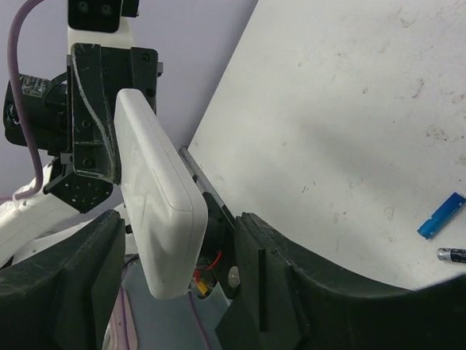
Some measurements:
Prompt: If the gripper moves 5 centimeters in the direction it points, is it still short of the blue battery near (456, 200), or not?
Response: yes

